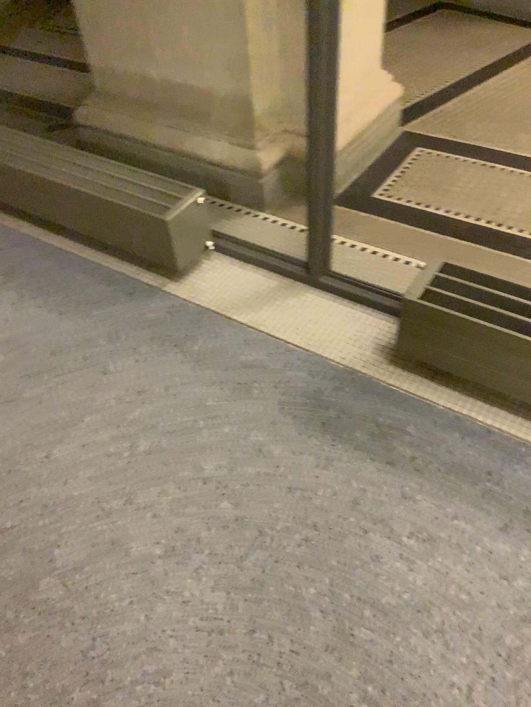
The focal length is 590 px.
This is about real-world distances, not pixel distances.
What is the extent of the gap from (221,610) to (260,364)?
2.39 ft

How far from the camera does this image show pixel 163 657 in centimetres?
122

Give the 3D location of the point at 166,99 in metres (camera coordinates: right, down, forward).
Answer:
(-0.40, -1.01, 2.39)

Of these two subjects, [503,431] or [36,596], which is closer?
[36,596]

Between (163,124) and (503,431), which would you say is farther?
(163,124)

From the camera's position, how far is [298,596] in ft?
4.23

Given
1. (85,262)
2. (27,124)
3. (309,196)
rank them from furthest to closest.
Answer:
1. (27,124)
2. (85,262)
3. (309,196)

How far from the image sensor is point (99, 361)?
183 centimetres

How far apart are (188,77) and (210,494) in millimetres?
1609

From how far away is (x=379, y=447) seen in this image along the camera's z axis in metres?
1.54

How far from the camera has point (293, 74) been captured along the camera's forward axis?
2.12 metres

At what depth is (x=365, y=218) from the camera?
2330mm

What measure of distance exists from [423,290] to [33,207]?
1.52 m

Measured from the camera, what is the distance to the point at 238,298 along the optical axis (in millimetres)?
2002

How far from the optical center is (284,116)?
2145mm

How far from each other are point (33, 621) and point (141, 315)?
99 centimetres

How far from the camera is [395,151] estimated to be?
106 inches

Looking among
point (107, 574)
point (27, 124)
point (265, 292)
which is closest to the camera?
point (107, 574)

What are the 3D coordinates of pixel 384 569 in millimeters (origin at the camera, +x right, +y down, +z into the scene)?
(271, 503, 1318)

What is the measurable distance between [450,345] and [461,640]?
0.70m

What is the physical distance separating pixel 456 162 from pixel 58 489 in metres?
2.12

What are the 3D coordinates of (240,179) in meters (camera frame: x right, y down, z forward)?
(-0.10, -0.68, 2.38)
